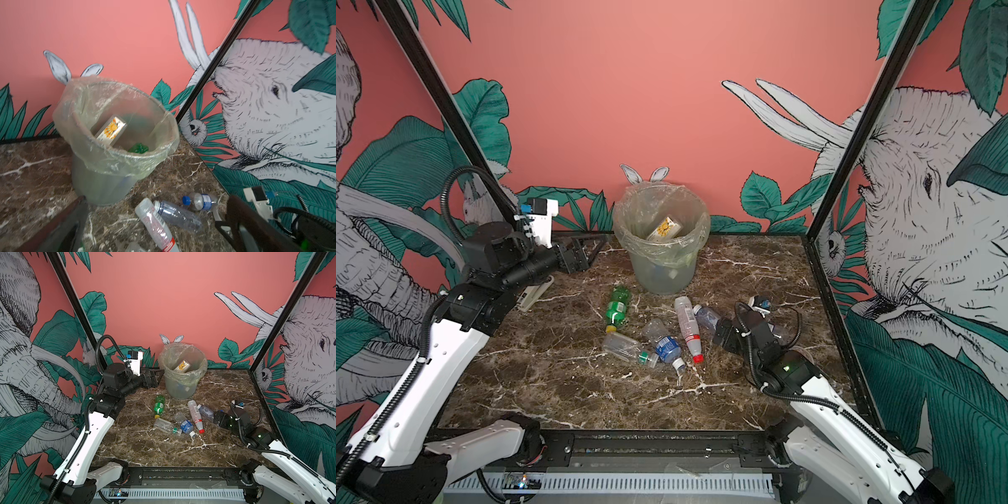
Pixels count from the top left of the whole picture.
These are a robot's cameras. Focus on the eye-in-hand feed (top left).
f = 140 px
how much do we shift the wrist sideways to center the fingers on the green bottle at pixel [138, 148]
[A] 5 cm left
[B] 5 cm right
A
how much do we shift the wrist sideways to center the fingers on the bin at pixel [100, 185]
[A] 14 cm left
[B] 14 cm right
A
What is the projected distance from the fingertips to the bin at pixel [100, 185] along the approach direction?
[A] 10 cm
[B] 77 cm
[C] 39 cm
[D] 19 cm
D
